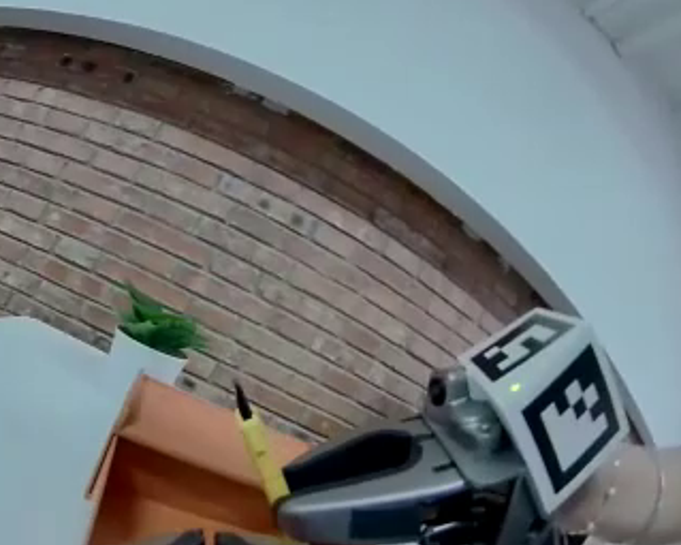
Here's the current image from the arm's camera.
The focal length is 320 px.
Using depth, how far is the brick wall near 165,212 from the surface at 208,71? I need it in centimeters. Leave out the unit.
36.2
Guess how far the surface at 56,302 is from the lens. I need it in centimeters. Leave out the unit.
56.2
Of the brick wall near 165,212 and the surface at 16,368, which has the smaller depth?
surface at 16,368
Which one is more distant from the lens: the surface at 37,479 or the surface at 208,71?
surface at 208,71
Check whether the distance from the camera to the surface at 304,266 is below 100cm. Answer yes or no.
Yes.
which one closer to camera, the surface at 127,449 or the surface at 317,180?
surface at 127,449
How far would I have to move to get from the surface at 56,302 to the surface at 304,266 in a straight line? I need it in centimeters. Leave out the unit.
61.3
